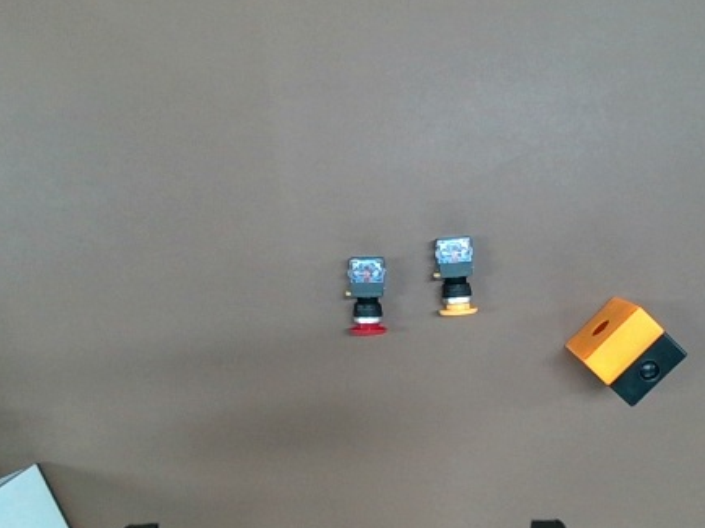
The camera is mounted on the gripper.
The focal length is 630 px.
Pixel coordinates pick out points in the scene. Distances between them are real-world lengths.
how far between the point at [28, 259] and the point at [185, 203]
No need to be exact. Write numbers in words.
Eighteen centimetres
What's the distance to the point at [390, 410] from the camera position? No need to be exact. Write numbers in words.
Sixty-six centimetres
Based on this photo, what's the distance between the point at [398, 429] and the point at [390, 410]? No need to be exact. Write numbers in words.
Two centimetres
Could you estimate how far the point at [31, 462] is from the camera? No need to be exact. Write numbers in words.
Seventy centimetres
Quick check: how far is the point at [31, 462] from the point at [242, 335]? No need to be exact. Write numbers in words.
Twenty-eight centimetres
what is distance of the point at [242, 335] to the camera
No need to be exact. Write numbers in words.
Sixty-seven centimetres
